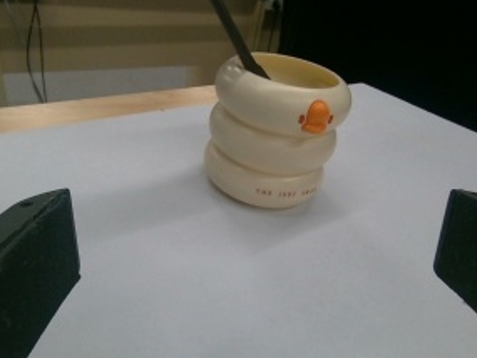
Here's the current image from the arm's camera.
the pot est. width (centimetres): 9.9
the utensil distance from viewpoint (centimetres): 23.4
